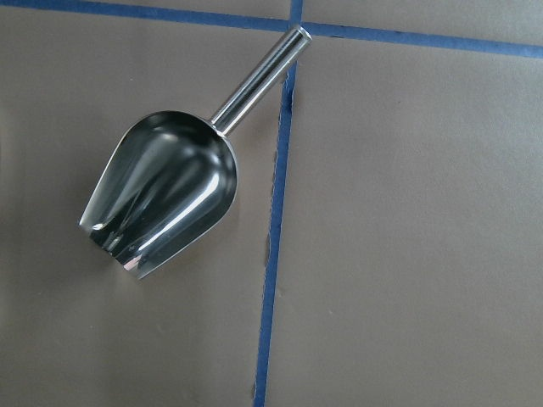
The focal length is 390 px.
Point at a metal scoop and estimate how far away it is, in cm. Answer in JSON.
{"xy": [166, 186], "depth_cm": 30.9}
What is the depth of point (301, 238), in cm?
34.4
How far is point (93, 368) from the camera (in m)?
0.349
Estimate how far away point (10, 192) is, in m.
0.337
